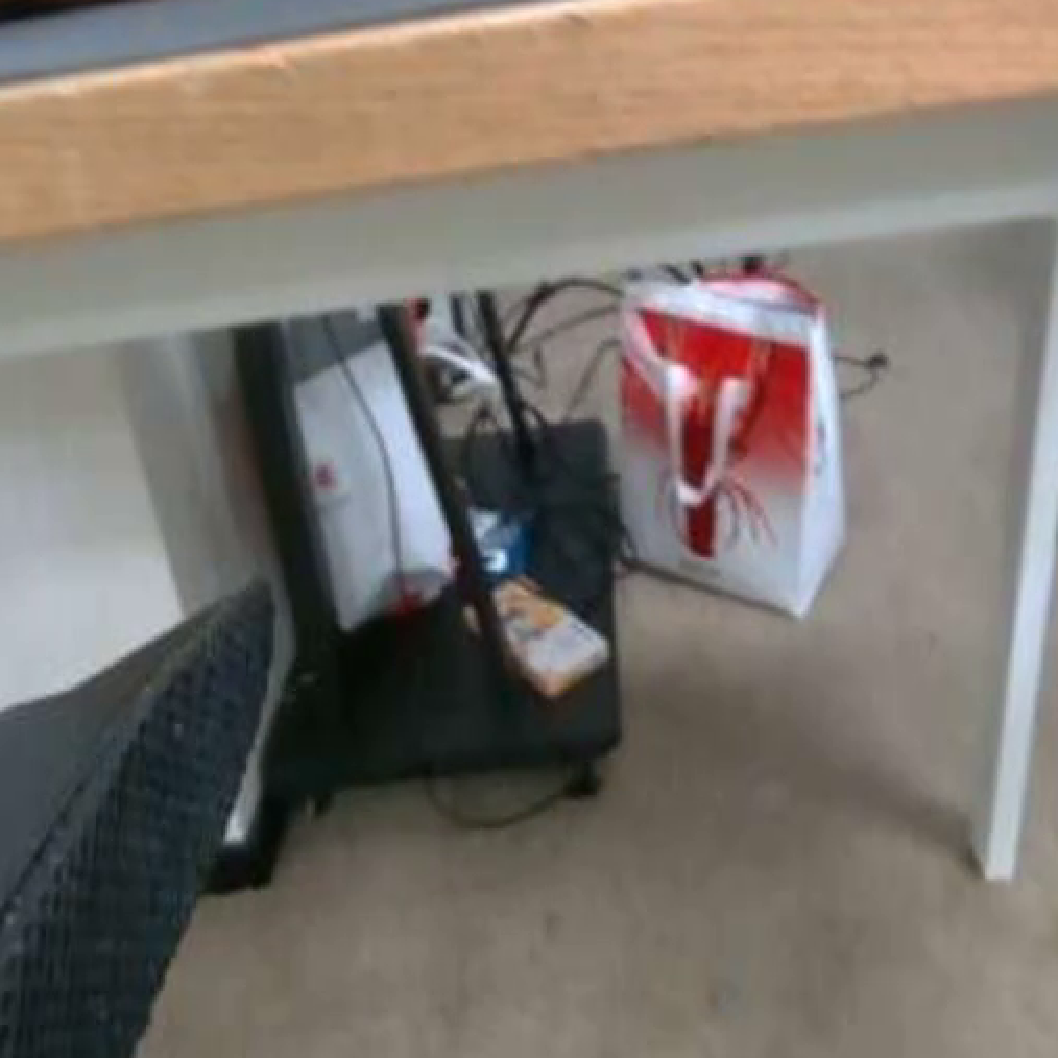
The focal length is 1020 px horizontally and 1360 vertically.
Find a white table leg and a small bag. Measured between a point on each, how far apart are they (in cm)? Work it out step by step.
White table leg: pixel (1027, 535), depth ≈ 87.6 cm
Small bag: pixel (733, 437), depth ≈ 134.1 cm
Gap across the image ≈ 22.3 cm
Depth gap = 134.1 − 87.6 = 46.5 cm
Distance = √(gap across the image² + depth gap²) = √(22.3² + 46.5²) = 51.6 cm
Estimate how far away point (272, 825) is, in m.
1.143
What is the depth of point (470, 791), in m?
1.188
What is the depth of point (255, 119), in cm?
19.9
